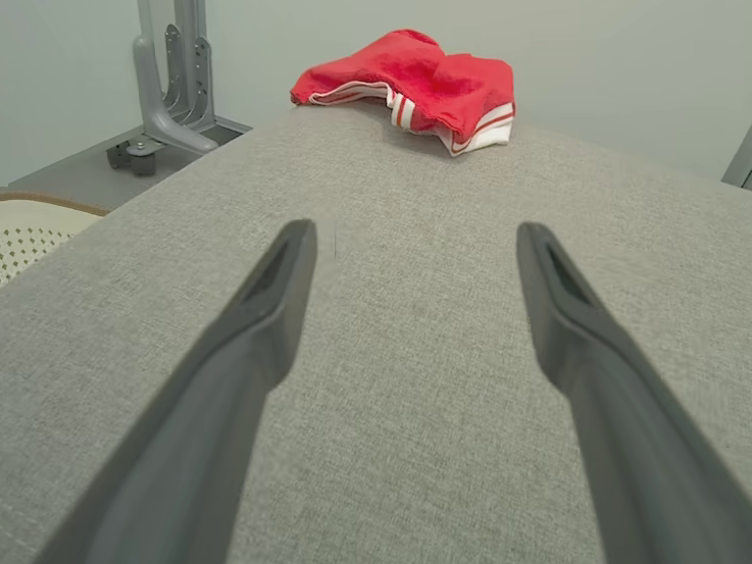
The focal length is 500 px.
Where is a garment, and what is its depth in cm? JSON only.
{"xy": [443, 91], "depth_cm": 46.5}
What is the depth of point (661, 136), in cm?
76.1
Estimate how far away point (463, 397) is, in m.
0.23
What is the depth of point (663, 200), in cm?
40.4
